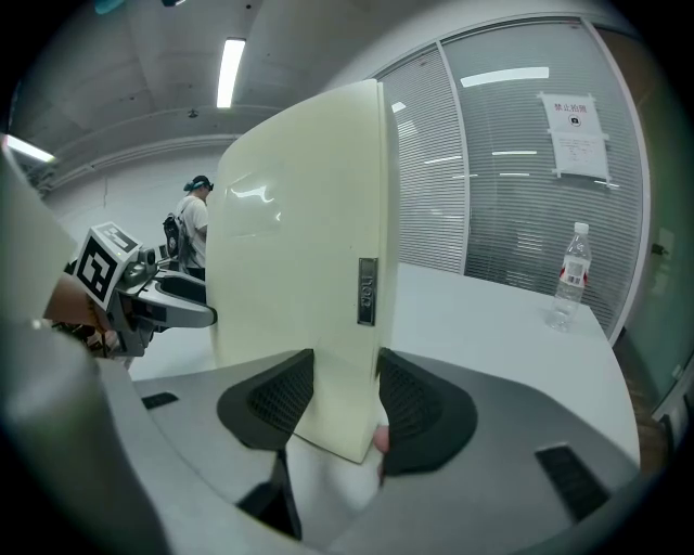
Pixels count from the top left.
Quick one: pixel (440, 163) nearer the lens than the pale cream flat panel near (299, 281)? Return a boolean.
false
